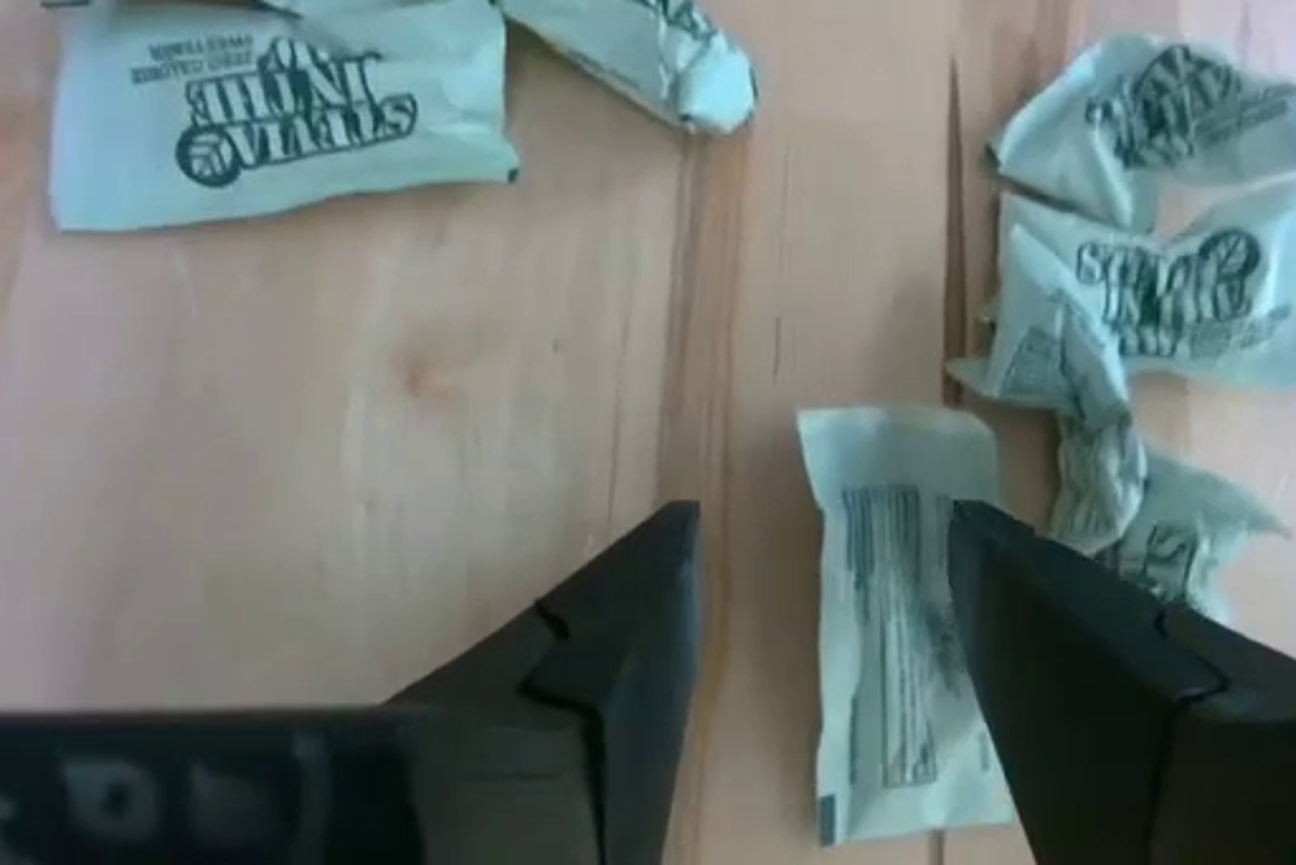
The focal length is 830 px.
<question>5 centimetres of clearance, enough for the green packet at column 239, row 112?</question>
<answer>yes</answer>
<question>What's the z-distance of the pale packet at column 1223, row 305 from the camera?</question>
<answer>12.7 centimetres</answer>
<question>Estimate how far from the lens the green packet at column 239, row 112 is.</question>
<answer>11.2 centimetres</answer>
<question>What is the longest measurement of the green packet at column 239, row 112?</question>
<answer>6.0 centimetres</answer>
